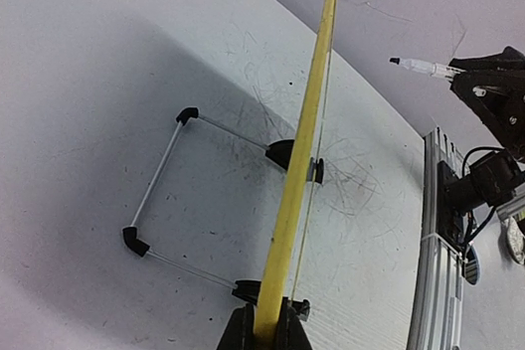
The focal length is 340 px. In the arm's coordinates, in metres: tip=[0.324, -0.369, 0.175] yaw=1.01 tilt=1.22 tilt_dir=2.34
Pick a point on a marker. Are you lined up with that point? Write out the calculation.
Marker: at (421, 68)
Spot straight below the gripper: (140, 348)
Gap right in the picture ≈ 0.108 m
Gap up in the picture ≈ 0.166 m
Picture right, in the arm's axes = (cos(yaw), sin(yaw)) = (cos(1.01), sin(1.01)) = (0.532, 0.847)
Picture up, in the arm's axes = (-sin(yaw), cos(yaw)) = (-0.847, 0.532)
Move = gap right · picture right + gap up · picture up = 0.108 · (0.532, 0.847) + 0.166 · (-0.847, 0.532) = (-0.083, 0.180) m
Target = tip + move = (0.324, -0.369) + (-0.083, 0.180) = (0.241, -0.189) m
Length of the move = √((-0.083)² + 0.180²) = 0.198 m
Lined up (within 0.02 m)? 0.198 ≥ 0.02, so no
